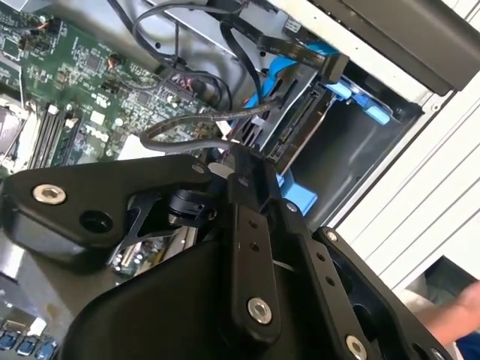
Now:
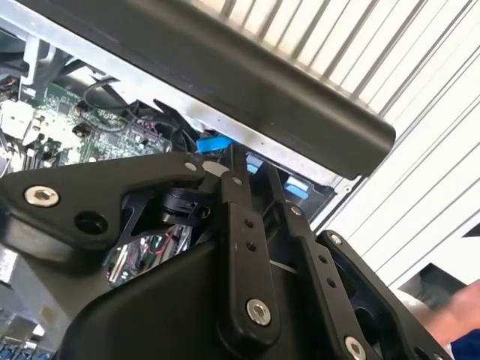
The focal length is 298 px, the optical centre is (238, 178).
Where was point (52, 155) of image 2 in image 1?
[73, 116]
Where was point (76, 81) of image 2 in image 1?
[108, 34]
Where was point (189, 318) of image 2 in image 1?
on the gripper
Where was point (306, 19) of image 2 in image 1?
out of view
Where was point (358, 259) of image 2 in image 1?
on the gripper
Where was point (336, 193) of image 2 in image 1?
[423, 113]
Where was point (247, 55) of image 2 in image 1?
out of view
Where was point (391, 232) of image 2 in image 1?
[419, 211]
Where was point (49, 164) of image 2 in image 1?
[71, 124]
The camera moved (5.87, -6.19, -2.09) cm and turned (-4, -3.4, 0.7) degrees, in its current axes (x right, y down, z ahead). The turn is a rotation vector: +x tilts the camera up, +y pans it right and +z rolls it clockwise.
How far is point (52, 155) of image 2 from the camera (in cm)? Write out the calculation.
Match in image 1: (73, 116)
Lens distortion: small
Corrected for the turn = (73, 116) rotated by (4, 3.4, -0.7) degrees = (92, 98)
Shift in y = 98 - 155 = -57 px
Pixels from centre = 98 - 178 = -80 px
Depth = (focal length * move down - pixels from centre * move ahead) / shift = (298 * (-6.19) - (-80) * (-2.09)) / (-57) = (-1844.62 - 167.2) / (-57) = -2011.82 / (-57) = 35.3 cm
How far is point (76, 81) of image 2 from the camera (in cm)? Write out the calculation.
Match in image 1: (108, 34)
Lens distortion: small
Corrected for the turn = (108, 34) rotated by (4, 3.4, -0.7) degrees = (122, 13)
Shift in y = 13 - 81 = -68 px
Pixels from centre = 13 - 178 = -165 px
Depth = (focal length * move down - pixels from centre * move ahead) / shift = (298 * (-6.19) - (-165) * (-2.09)) / (-68) = (-1844.62 - 344.85) / (-68) = -2189.47 / (-68) = 32.2 cm
